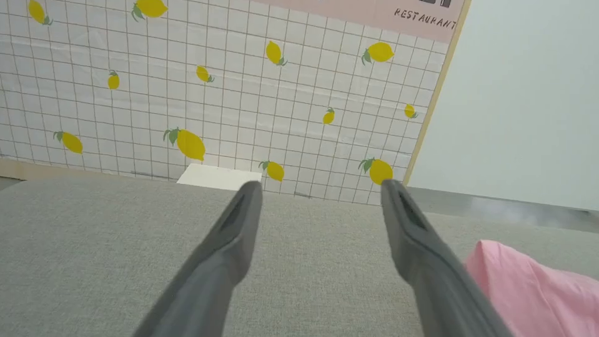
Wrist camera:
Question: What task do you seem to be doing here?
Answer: Probably handling a piece of cloth

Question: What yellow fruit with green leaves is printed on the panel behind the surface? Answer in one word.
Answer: Lemon

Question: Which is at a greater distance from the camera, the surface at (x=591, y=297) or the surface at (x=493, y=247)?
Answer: The surface at (x=493, y=247)

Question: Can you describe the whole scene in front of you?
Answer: My two gripper fingers are over a wide grey, fabric-like surface, with some soft material at the lower right. Behind the surface stands a pale gridded panel with a printed pattern, and a flat white item lies near its base. A plain pale area is to the right of the panel.

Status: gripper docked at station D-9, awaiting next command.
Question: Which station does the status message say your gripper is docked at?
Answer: Station D-9

